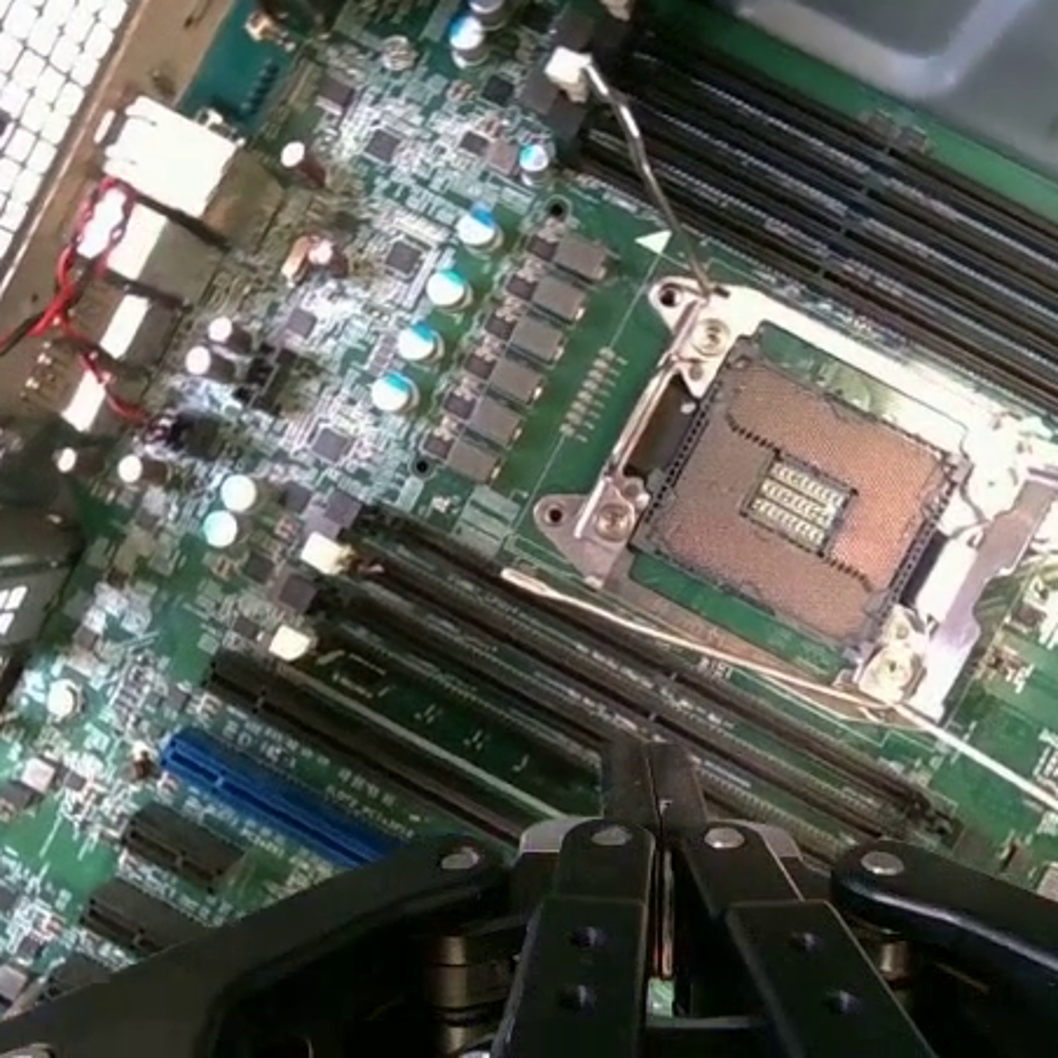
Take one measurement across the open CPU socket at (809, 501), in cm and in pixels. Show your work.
Actual size ≈ 8.4 cm
Edge pixels: (635, 411), (982, 590)
Size in the image = √((982 − 635)² + (590 − 411)²) = 390 px
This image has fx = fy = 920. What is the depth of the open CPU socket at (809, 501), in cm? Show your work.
Distance = focal length × actual size / size in the image = 920 × 8.4 / 390 = 19.8 cm
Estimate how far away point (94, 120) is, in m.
0.18
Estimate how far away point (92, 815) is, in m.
0.22
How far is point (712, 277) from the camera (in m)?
0.21
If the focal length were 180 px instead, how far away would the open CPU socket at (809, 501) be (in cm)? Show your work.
Distance = focal length × actual size / size in the image = 180 × 8.4 / 390 = 3.9 cm
